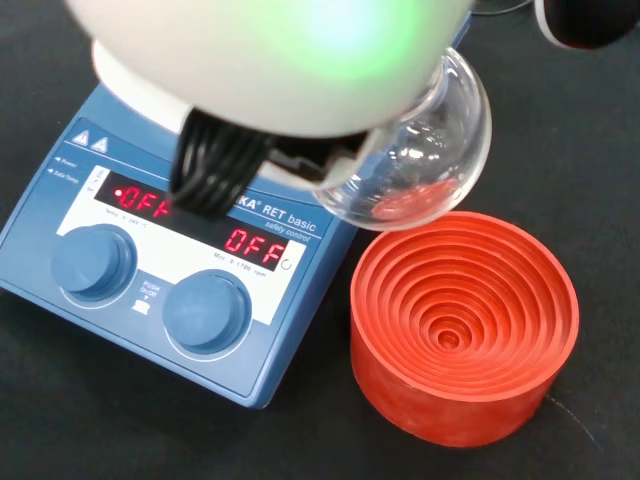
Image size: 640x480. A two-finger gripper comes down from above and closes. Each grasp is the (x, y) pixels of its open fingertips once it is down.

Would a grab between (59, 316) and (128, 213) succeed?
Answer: Yes

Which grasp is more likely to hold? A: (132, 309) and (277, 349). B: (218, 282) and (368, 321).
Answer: A

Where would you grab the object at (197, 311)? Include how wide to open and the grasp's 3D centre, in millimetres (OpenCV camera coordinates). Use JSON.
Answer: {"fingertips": [[170, 369], [244, 260]], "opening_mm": 57, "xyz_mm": [-50, 32, 269]}

